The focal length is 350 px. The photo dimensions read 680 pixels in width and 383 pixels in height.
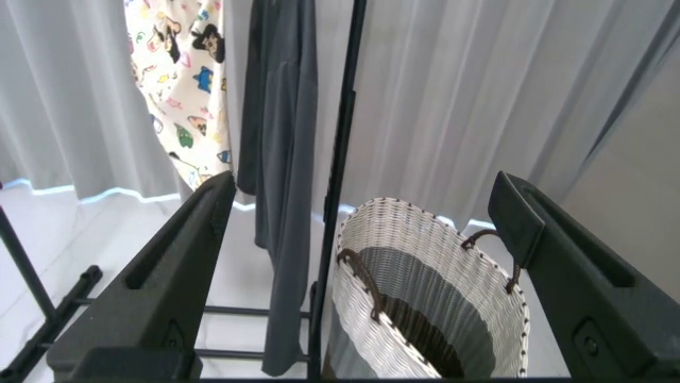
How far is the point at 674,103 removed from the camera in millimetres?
1021

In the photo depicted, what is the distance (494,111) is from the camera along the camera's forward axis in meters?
1.296

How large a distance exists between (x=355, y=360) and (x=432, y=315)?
33.2 cm

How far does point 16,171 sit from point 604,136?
234.9 cm

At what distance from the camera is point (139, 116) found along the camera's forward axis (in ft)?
4.180

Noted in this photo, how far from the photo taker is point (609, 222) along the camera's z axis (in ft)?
3.788

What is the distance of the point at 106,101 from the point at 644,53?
1959 millimetres

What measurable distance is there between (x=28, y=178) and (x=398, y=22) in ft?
5.229

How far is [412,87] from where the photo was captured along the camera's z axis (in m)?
1.245

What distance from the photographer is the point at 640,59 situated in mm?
1210

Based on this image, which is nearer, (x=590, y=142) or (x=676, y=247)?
(x=676, y=247)

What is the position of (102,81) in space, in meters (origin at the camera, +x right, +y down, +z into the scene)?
(-0.846, -0.396, 1.203)

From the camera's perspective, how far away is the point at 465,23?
3.688 ft

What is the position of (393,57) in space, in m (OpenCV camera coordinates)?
(0.191, -0.468, 1.190)

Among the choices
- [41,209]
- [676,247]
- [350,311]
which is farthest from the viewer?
[41,209]

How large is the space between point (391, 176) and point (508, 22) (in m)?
0.687

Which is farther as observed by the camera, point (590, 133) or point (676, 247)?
point (590, 133)

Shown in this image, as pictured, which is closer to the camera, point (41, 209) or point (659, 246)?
point (659, 246)

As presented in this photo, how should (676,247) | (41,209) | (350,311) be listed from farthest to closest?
(41,209)
(676,247)
(350,311)

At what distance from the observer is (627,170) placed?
3.700ft

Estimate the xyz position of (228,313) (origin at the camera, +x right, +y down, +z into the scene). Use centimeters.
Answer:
(-33.4, 36.7, 103.1)

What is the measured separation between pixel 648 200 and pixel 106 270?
1747 mm

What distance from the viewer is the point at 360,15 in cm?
55.1
